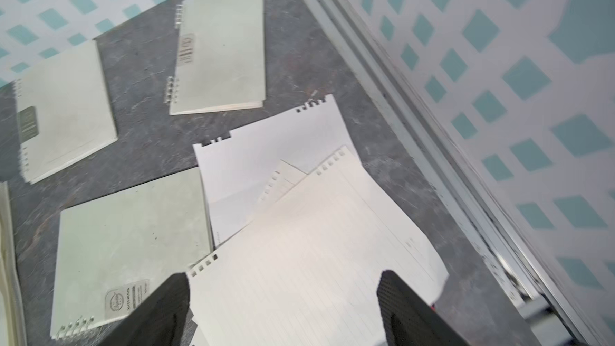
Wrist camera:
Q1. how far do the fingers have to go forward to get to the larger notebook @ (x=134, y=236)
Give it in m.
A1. It's 0.131m.

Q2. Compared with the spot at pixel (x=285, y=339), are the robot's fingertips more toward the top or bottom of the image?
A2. The robot's fingertips are nearer the top of the image than the spot at pixel (x=285, y=339).

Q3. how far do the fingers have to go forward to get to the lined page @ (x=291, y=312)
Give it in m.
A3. It's 0.090m.

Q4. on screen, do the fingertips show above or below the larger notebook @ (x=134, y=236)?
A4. The fingertips appear below the larger notebook @ (x=134, y=236) in the 2D image.

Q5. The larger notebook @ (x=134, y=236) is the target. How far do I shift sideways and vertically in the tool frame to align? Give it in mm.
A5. It's 165mm left and 98mm down.

